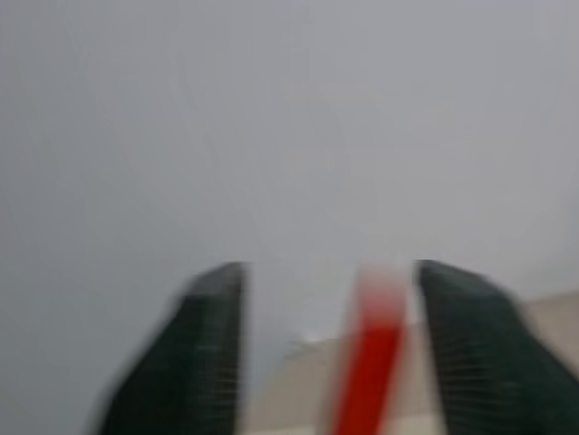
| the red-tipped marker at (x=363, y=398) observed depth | 8 cm |
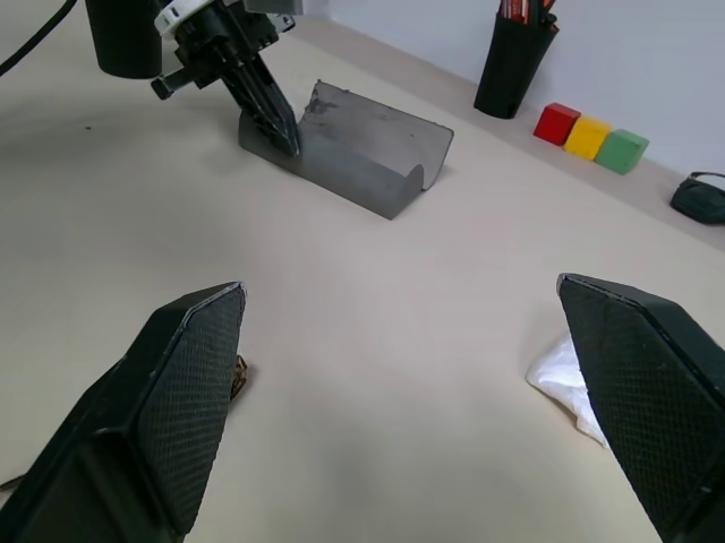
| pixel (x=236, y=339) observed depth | 10 cm |
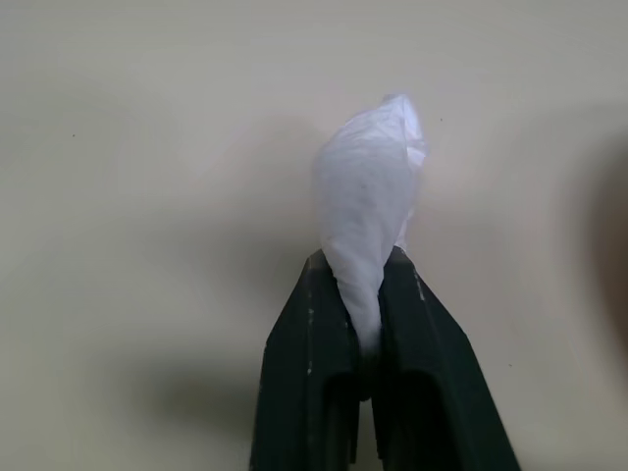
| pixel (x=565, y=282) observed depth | 12 cm |
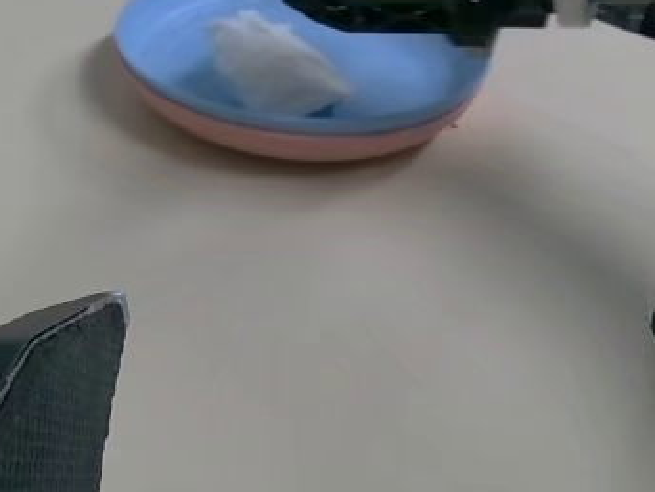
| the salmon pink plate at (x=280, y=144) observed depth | 32 cm |
